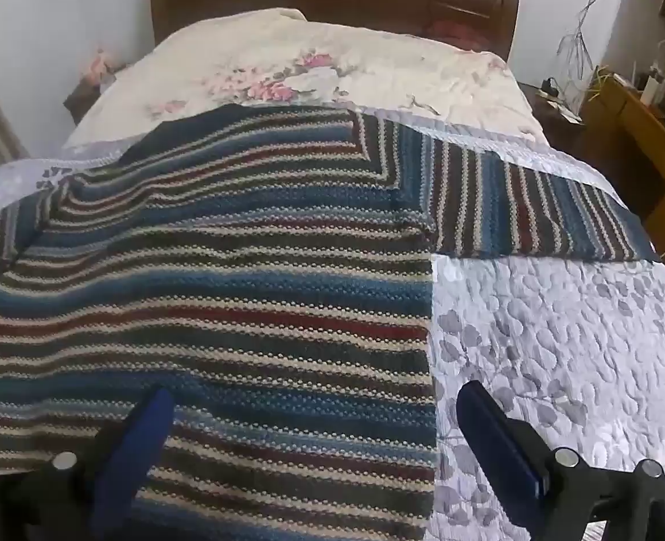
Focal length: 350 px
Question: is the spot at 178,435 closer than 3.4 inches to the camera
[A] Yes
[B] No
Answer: B

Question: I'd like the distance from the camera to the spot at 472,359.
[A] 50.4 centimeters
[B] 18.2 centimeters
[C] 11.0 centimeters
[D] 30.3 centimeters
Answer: D

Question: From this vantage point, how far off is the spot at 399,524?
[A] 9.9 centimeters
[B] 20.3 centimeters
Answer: B

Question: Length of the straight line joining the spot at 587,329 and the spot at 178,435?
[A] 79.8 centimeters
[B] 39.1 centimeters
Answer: B

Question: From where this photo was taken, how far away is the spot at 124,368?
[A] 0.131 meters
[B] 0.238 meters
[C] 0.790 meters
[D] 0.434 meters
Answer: B

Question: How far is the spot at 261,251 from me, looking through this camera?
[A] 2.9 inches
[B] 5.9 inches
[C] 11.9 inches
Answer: C

